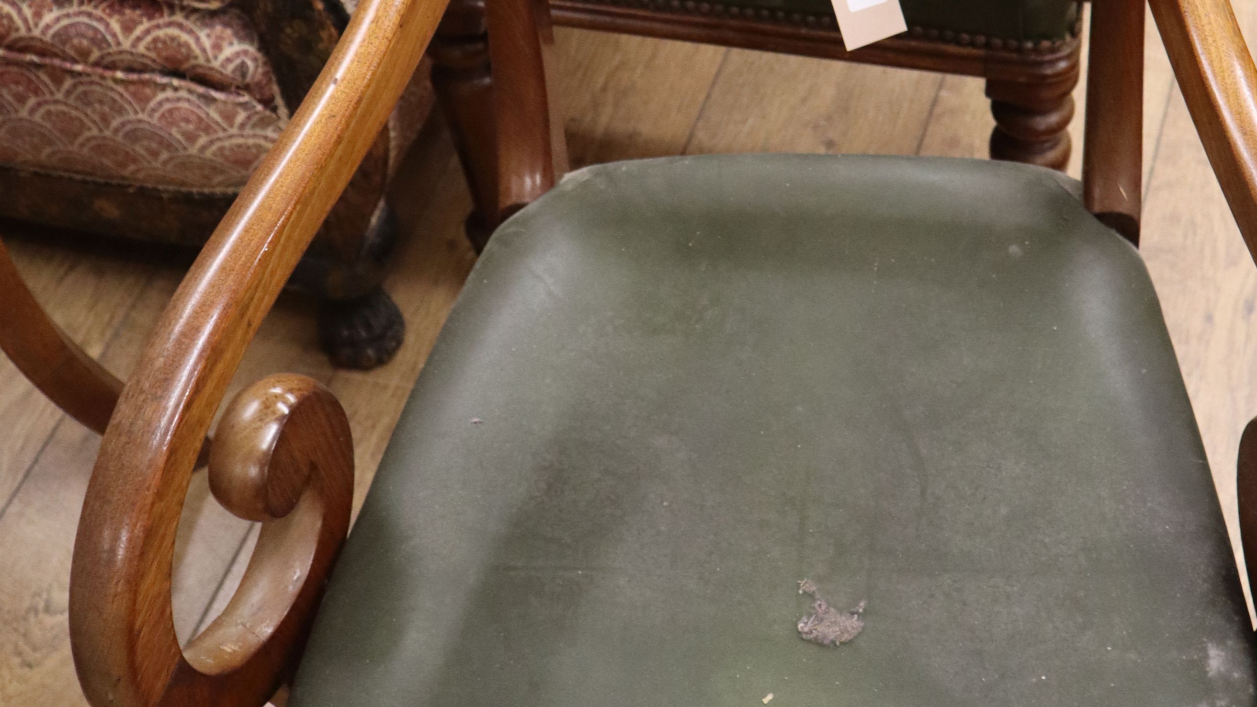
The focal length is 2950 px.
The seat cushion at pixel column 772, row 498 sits 1.4 meters from the camera.
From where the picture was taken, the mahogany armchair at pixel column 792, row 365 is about 1.5 meters away.
